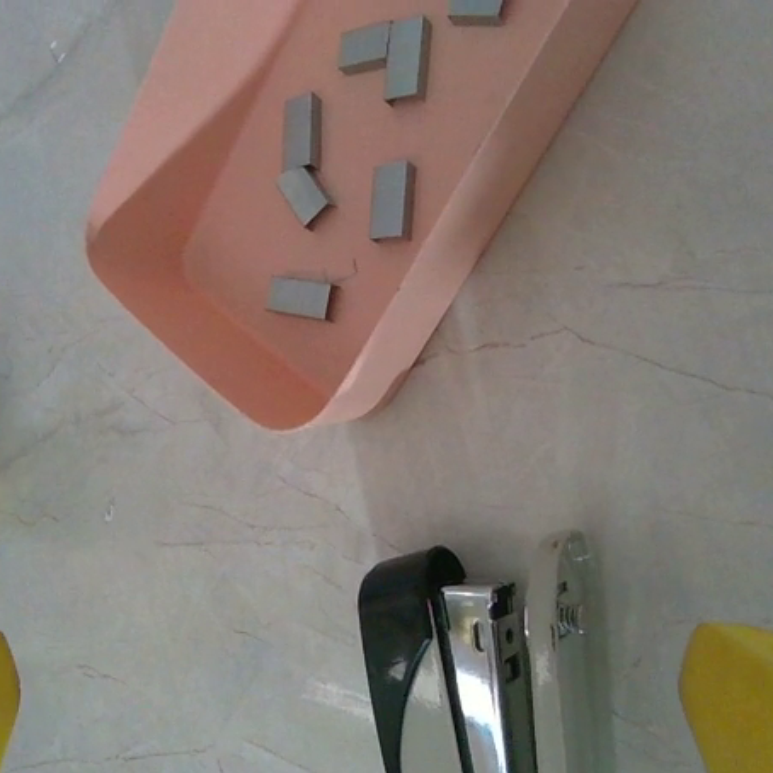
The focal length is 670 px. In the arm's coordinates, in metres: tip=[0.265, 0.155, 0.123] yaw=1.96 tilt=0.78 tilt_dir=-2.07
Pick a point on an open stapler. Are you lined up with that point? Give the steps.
Open stapler: at (494, 681)
Spot straight below the gripper: (517, 590)
Offset right in the image ≈ -0.011 m
Offset up in the image ≈ -0.025 m
Image right, in the arm's axes = (cos(yaw), sin(yaw)) = (cos(1.96), sin(1.96)) = (-0.379, 0.925)
Image up, in the arm's axes = (-sin(yaw), cos(yaw)) = (-0.925, -0.379)
Move = offset right * image right + offset up * image up = -0.011 * (-0.379, 0.925) + (-0.025) * (-0.925, -0.379) = (0.027, -0.001) m
Target = tip + move = (0.265, 0.155) + (0.027, -0.001) = (0.292, 0.154) m
Length of the move = sqrt(0.027^2 + (-0.001)^2) = 0.027 m
Lined up (within 0.02 m)? 0.027 >= 0.02, so no
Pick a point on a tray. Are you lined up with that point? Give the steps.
Tray: at (164, 188)
Spot straight below the gripper: (517, 590)
Offset right in the image ≈ -0.133 m
Offset up in the image ≈ 0.139 m
Image right, in the arm's axes = (cos(yaw), sin(yaw)) = (cos(1.96), sin(1.96)) = (-0.379, 0.925)
Image up, in the arm's axes = (-sin(yaw), cos(yaw)) = (-0.925, -0.379)
Move = offset right * image right + offset up * image up = -0.133 * (-0.379, 0.925) + 0.139 * (-0.925, -0.379) = (-0.078, -0.176) m
Target = tip + move = (0.265, 0.155) + (-0.078, -0.176) = (0.187, -0.021) m
Length of the move = sqrt((-0.078)^2 + (-0.176)^2) = 0.193 m
Lined up (within 0.02 m)? 0.193 >= 0.02, so no
